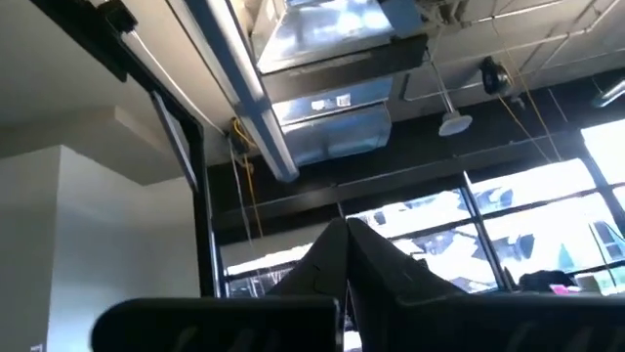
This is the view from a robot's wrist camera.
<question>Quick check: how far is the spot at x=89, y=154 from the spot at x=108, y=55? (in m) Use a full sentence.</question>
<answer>Measured in 3D, the distance from the spot at x=89, y=154 to the spot at x=108, y=55 is 3.02 metres.</answer>
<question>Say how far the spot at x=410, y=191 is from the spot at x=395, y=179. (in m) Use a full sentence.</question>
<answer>The distance of the spot at x=410, y=191 from the spot at x=395, y=179 is about 0.25 metres.</answer>
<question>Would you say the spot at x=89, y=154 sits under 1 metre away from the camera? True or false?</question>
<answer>false</answer>
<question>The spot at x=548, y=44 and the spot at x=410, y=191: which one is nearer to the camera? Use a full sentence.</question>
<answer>Of the spot at x=548, y=44 and the spot at x=410, y=191, the camera is closer to the spot at x=548, y=44.</answer>
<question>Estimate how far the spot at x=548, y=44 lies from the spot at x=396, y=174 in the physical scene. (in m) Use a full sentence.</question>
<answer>Measured in 3D, the distance from the spot at x=396, y=174 to the spot at x=548, y=44 is 1.99 metres.</answer>
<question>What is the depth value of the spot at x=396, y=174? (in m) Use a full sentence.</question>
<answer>The spot at x=396, y=174 has a depth from the camera of 3.90 metres.</answer>
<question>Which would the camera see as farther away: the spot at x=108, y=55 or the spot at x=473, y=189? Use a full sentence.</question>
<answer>Given the spot at x=108, y=55 and the spot at x=473, y=189, the farther one from the lens is the spot at x=473, y=189.</answer>
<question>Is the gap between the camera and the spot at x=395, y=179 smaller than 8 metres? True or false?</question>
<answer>true</answer>
